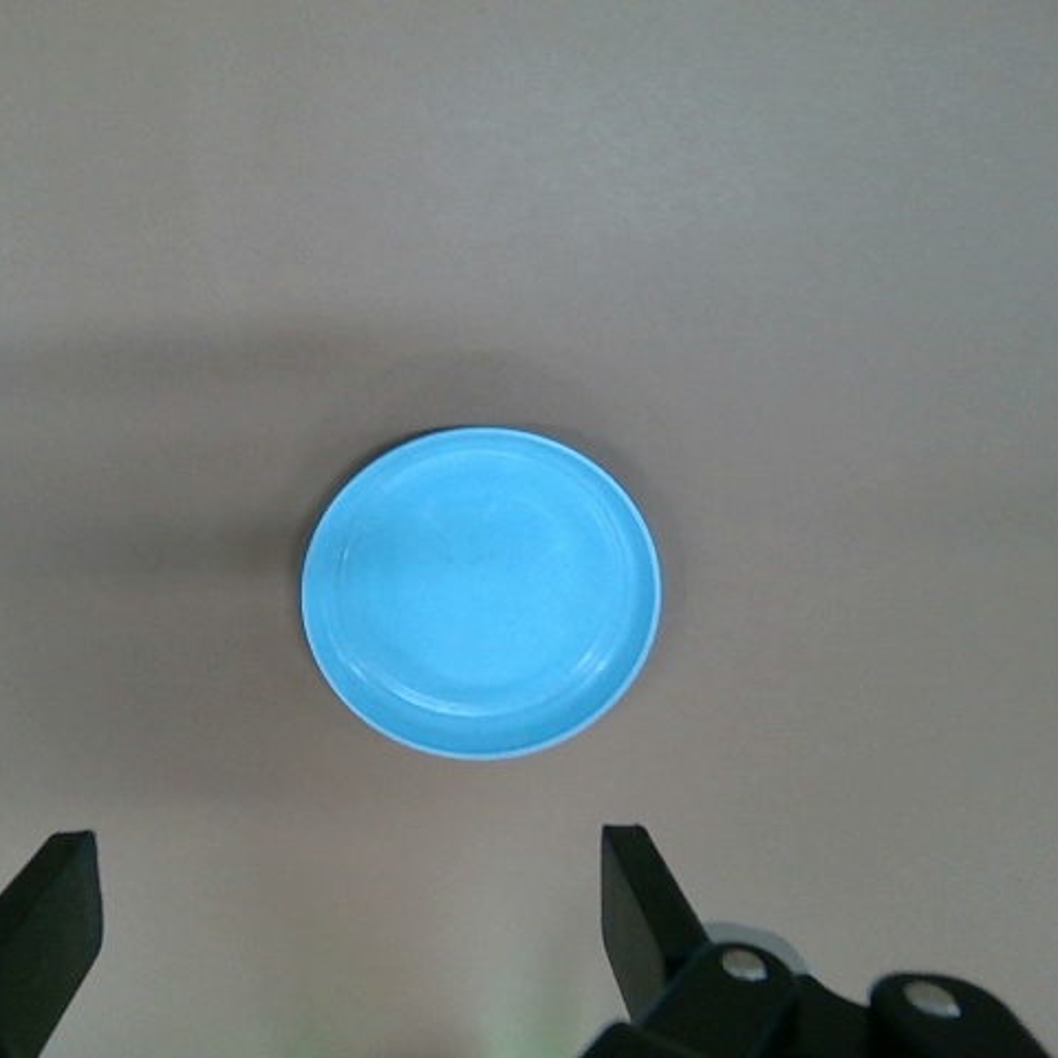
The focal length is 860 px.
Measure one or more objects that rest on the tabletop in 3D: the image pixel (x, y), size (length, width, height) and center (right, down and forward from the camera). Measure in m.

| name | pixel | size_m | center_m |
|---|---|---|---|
| blue plate | [479, 591] | [0.191, 0.190, 0.019] | [-0.028, 0.039, 0.483] |

